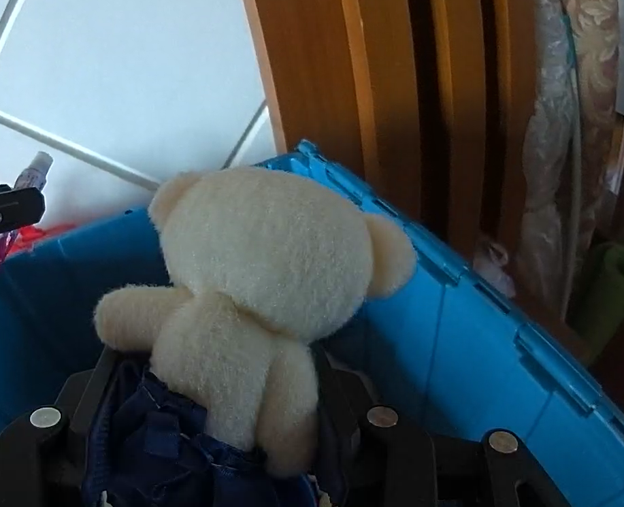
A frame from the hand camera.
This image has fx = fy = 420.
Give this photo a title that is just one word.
Teddy

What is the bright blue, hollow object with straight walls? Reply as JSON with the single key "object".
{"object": "plastic storage bin"}

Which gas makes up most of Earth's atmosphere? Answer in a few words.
Nitrogen gas

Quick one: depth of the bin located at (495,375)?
237 mm

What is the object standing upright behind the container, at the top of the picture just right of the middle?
It is a piece of brown wooden furniture with vertical slats.

